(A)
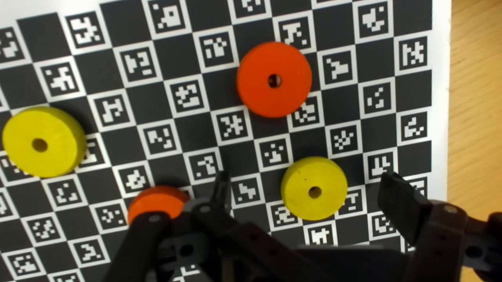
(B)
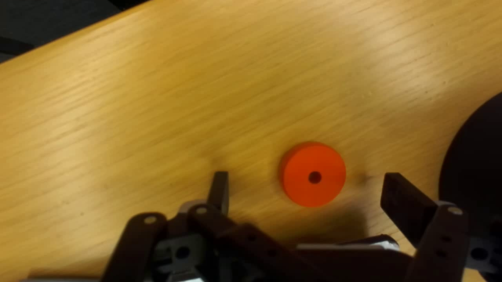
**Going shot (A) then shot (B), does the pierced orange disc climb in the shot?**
no

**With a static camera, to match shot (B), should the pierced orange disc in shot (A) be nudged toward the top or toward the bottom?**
toward the bottom

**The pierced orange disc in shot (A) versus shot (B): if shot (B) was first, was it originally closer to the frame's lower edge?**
yes

